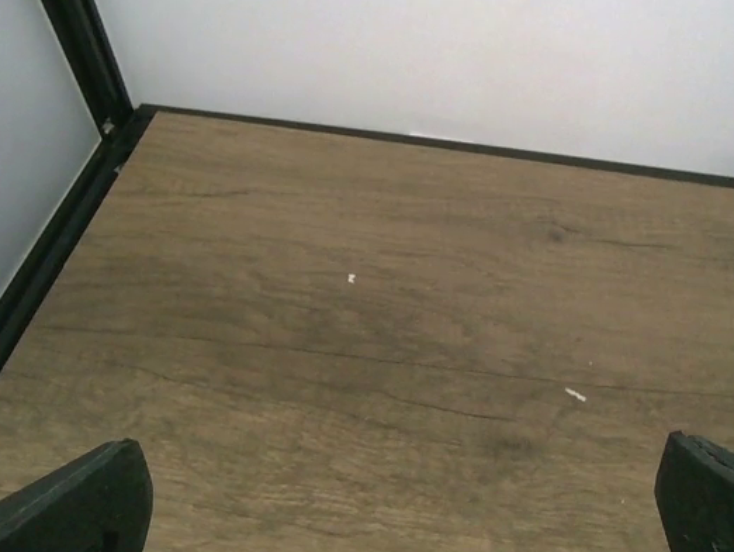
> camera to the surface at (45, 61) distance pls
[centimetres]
Approximately 48.0 cm.
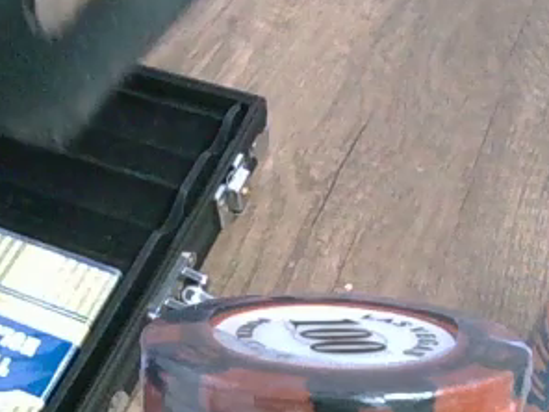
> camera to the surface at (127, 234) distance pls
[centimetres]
Approximately 31.8 cm.
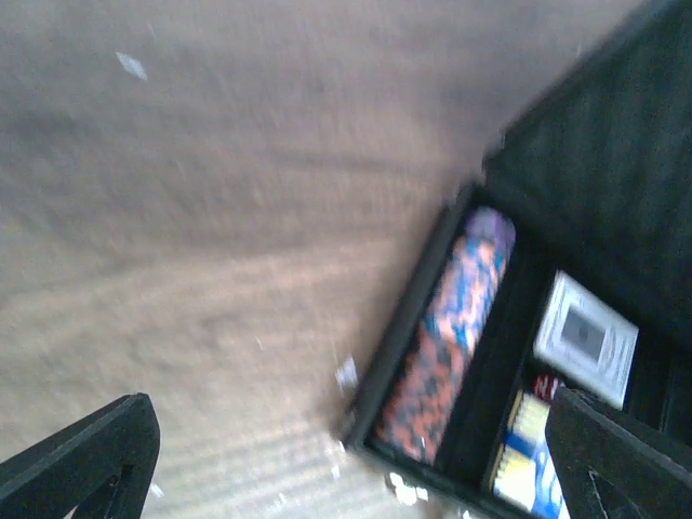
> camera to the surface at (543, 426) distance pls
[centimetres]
Approximately 28.5 cm.
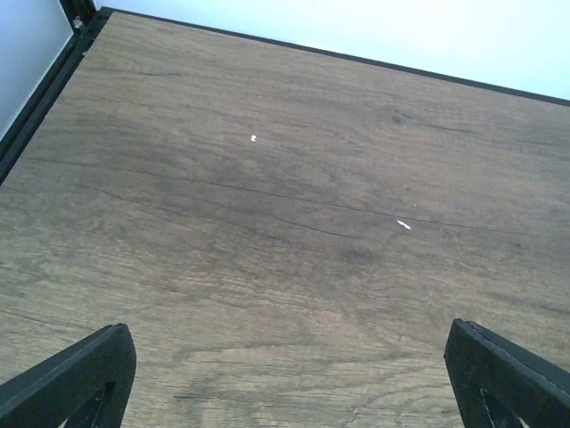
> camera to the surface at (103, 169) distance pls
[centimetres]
Approximately 33.8 cm.
